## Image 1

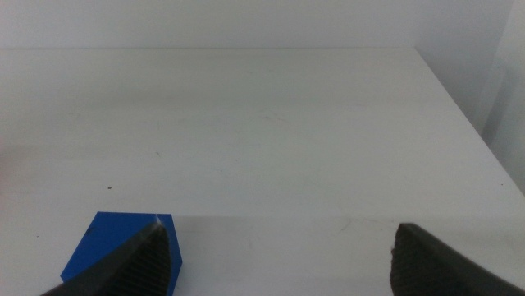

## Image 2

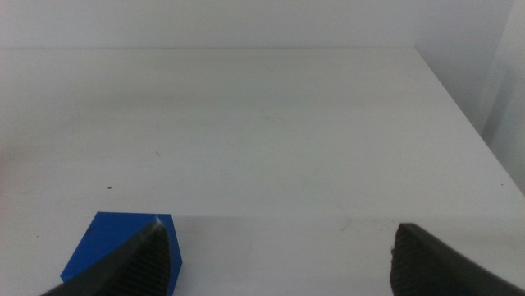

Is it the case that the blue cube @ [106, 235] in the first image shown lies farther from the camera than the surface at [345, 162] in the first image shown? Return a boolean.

false

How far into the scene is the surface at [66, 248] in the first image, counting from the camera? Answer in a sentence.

The depth is 11.5 inches.

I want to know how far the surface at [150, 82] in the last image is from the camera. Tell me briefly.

Somewhere near 20.7 inches.

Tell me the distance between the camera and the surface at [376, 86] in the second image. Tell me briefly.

Maybe 20.1 inches.

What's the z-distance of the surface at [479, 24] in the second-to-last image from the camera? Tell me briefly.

About 23.5 inches from the camera.

